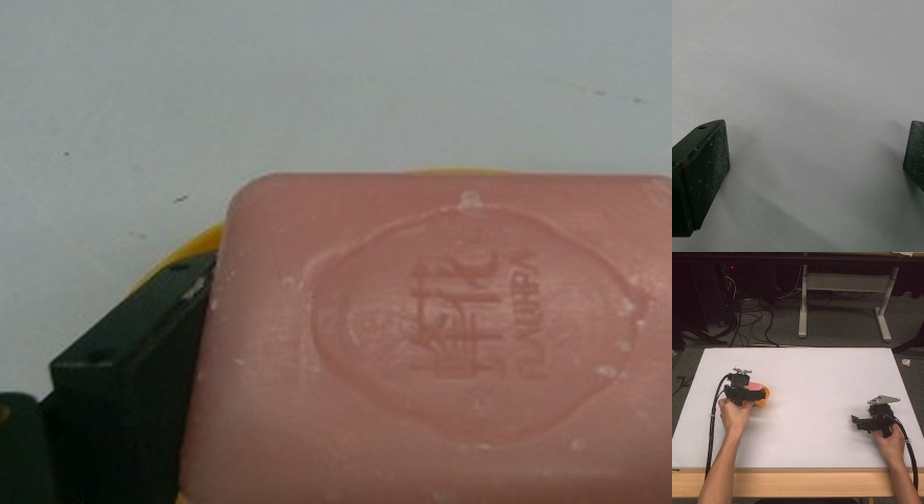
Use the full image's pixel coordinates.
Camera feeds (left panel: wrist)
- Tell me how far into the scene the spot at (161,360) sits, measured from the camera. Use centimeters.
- 7.3 cm.
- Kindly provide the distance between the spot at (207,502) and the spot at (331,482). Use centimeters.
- 1.6 cm.
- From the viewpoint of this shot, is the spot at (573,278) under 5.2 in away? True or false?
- True.
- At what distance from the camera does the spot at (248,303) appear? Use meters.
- 0.079 m.
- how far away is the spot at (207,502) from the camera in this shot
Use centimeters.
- 7.1 cm.
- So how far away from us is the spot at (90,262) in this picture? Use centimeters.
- 17.8 cm.
